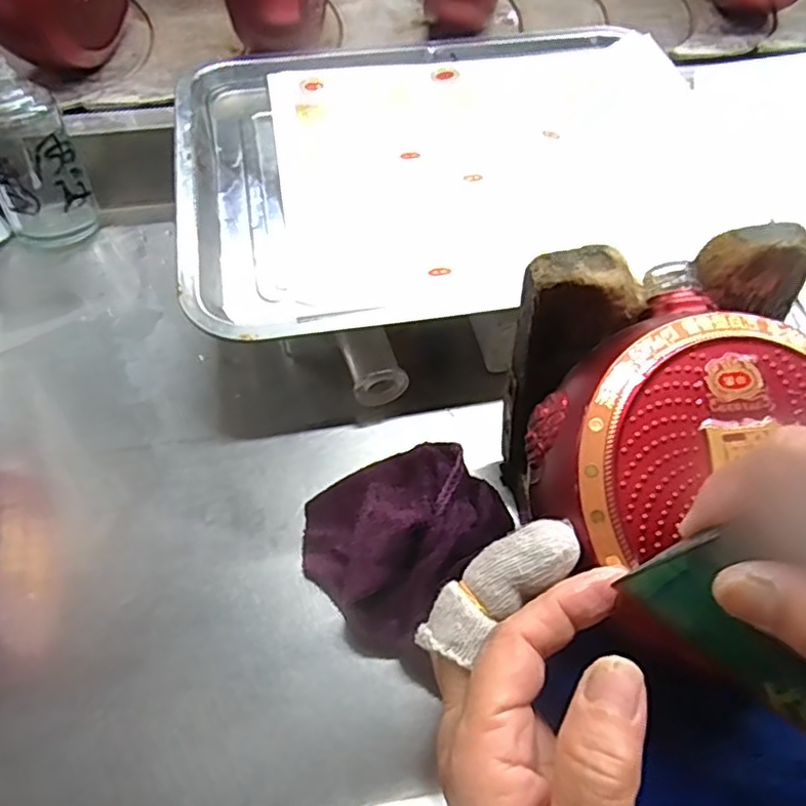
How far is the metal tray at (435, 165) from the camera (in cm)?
42.0
